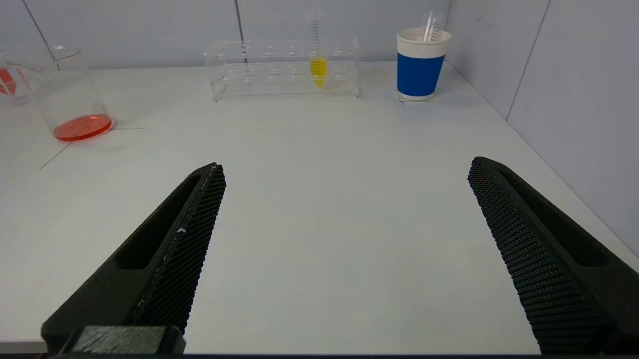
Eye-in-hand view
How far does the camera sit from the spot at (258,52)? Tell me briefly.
The distance between the lens and the spot at (258,52) is 66.5 centimeters.
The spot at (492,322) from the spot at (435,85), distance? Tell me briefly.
From the spot at (492,322) to the spot at (435,85) it is 37.6 centimeters.
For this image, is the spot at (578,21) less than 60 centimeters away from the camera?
Yep
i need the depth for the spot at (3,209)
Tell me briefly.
The range from the camera to the spot at (3,209) is 32.5 centimeters.
